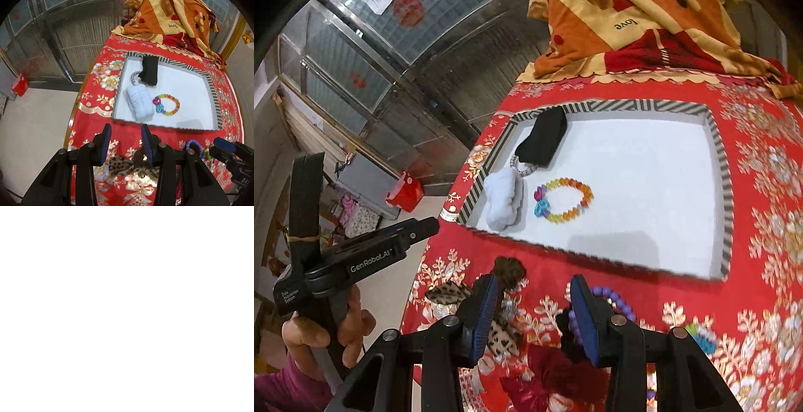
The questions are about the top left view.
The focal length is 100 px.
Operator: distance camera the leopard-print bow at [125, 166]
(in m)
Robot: 0.159
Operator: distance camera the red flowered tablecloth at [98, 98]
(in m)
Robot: 0.250
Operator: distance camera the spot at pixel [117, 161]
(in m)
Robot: 0.167
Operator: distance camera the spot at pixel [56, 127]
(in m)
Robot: 1.007
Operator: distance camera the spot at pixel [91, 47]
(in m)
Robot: 0.771
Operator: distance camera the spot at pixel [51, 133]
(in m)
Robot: 0.963
